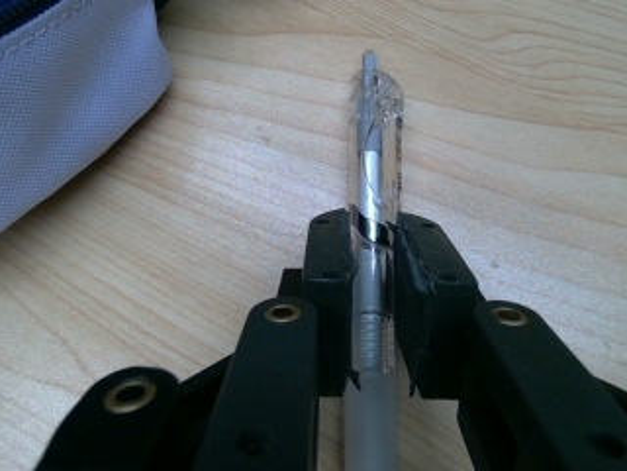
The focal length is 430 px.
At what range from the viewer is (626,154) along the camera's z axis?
125mm

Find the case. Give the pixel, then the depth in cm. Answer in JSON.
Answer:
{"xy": [28, 108], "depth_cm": 9.5}

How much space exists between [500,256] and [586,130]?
0.05 meters

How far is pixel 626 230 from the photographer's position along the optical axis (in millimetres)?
116

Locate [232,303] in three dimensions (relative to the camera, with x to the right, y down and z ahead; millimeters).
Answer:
(-21, 17, 110)

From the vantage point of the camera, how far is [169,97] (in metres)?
0.14

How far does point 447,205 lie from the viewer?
120 millimetres

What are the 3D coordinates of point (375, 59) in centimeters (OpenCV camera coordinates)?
(2.0, -5.7, 13.7)

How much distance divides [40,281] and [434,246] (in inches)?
3.92

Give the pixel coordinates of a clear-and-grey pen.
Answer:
(373, 148)

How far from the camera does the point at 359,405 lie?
0.08 metres

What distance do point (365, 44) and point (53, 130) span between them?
0.10 meters

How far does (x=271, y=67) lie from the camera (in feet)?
0.46

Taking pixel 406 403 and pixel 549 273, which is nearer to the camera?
pixel 406 403

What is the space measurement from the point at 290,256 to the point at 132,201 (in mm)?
48

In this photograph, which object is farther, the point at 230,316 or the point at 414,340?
the point at 230,316

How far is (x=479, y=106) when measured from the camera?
0.13m

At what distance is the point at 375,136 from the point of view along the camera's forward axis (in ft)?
0.34

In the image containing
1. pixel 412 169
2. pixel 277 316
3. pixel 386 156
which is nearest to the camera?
pixel 277 316
